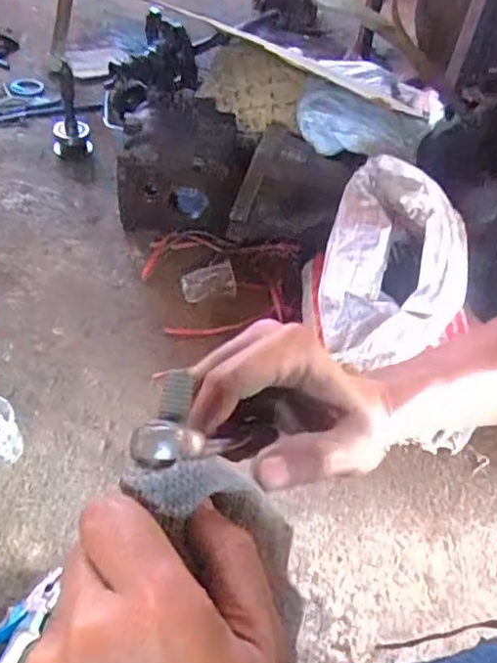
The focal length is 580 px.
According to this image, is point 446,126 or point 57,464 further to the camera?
point 446,126

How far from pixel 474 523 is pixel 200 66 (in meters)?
1.238

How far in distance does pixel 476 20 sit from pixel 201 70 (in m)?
0.669

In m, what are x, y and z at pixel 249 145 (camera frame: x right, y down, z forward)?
(0.003, -0.348, 1.083)

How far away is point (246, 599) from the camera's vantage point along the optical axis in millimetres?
192

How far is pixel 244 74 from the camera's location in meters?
1.160

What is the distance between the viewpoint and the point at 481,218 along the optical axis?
1151 mm

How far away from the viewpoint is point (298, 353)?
0.281m

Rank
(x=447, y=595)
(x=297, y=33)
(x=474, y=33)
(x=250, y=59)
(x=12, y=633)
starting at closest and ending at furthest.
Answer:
(x=12, y=633)
(x=447, y=595)
(x=250, y=59)
(x=474, y=33)
(x=297, y=33)

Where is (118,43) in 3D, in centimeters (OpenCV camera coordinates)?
(-41.8, -92.9, 185.4)

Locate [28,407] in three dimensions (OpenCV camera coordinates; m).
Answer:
(-0.321, 0.111, 0.846)

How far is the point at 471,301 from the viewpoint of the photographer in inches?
43.52

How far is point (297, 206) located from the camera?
1029 mm

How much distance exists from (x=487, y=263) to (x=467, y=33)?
697 millimetres

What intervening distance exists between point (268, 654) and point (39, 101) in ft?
5.154

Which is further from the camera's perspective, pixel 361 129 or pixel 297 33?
pixel 297 33

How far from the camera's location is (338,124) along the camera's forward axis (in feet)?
3.724

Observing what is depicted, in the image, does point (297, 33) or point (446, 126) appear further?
point (297, 33)

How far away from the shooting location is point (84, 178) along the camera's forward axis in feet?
4.115

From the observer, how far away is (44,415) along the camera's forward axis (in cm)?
83.5

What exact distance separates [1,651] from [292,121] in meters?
1.040

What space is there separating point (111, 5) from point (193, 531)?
2307 millimetres

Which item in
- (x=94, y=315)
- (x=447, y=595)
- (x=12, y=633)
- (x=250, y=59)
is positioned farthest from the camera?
(x=250, y=59)
